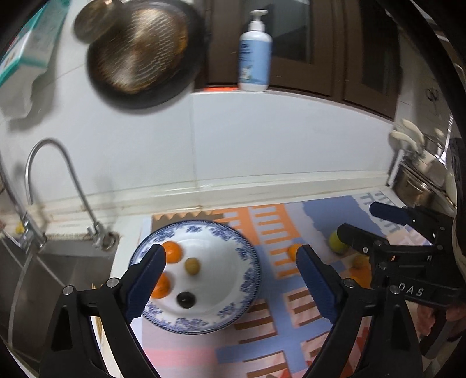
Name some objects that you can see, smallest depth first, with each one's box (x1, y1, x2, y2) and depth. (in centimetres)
1. black round fruit: [176, 292, 196, 309], 20.7 cm
2. orange fruit: [151, 273, 170, 299], 21.4 cm
3. white pump bottle: [238, 10, 272, 92], 24.4 cm
4. blue and white plate: [130, 220, 260, 335], 24.8 cm
5. green fruit: [184, 258, 201, 276], 25.5 cm
6. orange fruit: [162, 241, 183, 263], 26.4 cm
7. orange fruit: [287, 244, 301, 261], 27.9 cm
8. metal faucet: [25, 138, 116, 250], 28.8 cm

